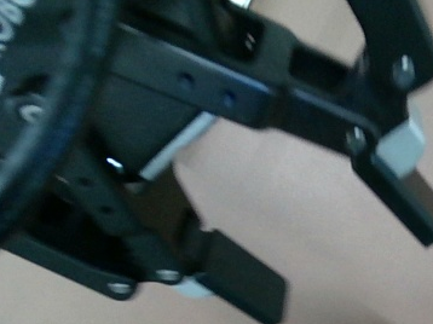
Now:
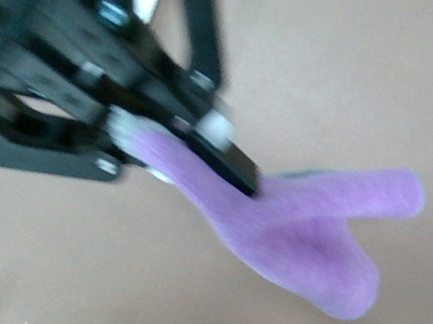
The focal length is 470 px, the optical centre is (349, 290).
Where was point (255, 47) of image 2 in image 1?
hidden
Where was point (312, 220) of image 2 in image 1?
moved
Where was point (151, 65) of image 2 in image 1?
moved
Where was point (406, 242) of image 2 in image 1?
out of view
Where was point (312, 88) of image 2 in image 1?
hidden
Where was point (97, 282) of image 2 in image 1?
out of view
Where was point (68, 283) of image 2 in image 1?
out of view
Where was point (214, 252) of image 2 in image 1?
out of view
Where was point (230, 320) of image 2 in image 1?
out of view
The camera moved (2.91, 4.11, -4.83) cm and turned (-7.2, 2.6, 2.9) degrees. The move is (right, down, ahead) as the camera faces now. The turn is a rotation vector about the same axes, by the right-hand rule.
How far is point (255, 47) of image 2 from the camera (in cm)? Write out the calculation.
In image 1: hidden, so can't triangulate
Depth by eye ≈ 59.2 cm
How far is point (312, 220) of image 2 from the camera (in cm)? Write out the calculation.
In image 1: it moved, so can't triangulate
Depth by eye ≈ 21.8 cm
